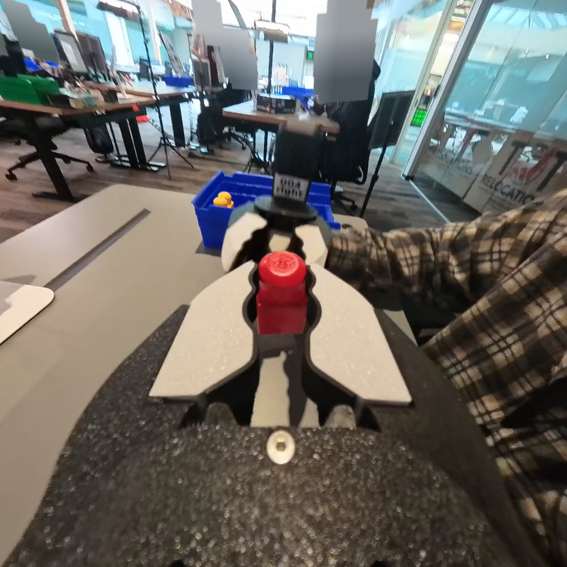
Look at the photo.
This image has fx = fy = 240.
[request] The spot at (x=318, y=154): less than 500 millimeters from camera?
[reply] yep
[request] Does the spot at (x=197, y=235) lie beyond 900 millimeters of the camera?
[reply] nope
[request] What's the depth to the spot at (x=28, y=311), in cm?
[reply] It's roughly 33.7 centimeters from the lens.
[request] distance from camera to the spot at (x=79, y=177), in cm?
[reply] I'd estimate 249.2 centimeters.
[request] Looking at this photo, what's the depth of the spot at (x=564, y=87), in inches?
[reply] Looks like 73.9 inches.
